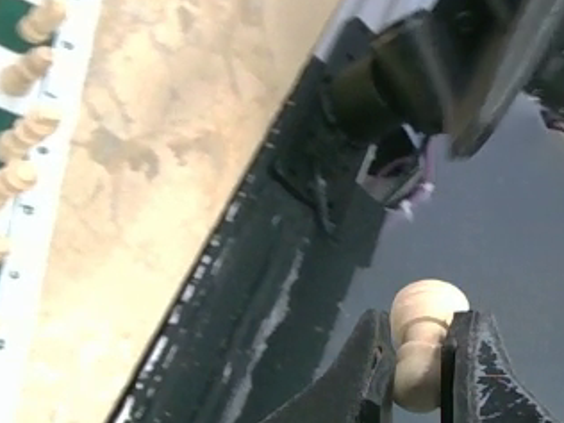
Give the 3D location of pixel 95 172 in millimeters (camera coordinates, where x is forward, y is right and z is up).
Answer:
(500, -107, 24)

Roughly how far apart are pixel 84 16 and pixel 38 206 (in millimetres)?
132

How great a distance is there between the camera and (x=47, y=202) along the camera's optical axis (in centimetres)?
47.4

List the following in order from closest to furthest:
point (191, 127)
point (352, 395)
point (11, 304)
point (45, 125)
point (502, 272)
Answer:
1. point (352, 395)
2. point (11, 304)
3. point (45, 125)
4. point (191, 127)
5. point (502, 272)

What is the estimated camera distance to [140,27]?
551mm

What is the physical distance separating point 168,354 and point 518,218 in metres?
0.433

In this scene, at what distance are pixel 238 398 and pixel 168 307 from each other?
0.236ft

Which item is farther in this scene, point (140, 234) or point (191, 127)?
point (191, 127)

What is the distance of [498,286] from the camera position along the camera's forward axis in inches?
28.56

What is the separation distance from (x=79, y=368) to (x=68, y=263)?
0.059 metres

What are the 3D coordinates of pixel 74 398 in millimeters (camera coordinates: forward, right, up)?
(453, -107, -101)

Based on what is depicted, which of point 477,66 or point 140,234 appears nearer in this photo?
point 477,66

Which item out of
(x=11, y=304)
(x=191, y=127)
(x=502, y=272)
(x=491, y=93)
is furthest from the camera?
(x=502, y=272)

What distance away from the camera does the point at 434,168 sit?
710mm

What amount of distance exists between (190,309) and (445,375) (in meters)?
0.413

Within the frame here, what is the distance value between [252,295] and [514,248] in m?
0.337

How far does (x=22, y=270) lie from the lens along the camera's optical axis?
455mm

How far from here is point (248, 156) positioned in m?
0.581

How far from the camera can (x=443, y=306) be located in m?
0.141

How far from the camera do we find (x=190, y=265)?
0.522m

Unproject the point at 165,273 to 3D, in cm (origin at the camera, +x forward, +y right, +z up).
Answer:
(50.9, -6.8, -3.9)

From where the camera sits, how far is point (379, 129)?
61.3 centimetres

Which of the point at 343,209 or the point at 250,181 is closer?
the point at 250,181
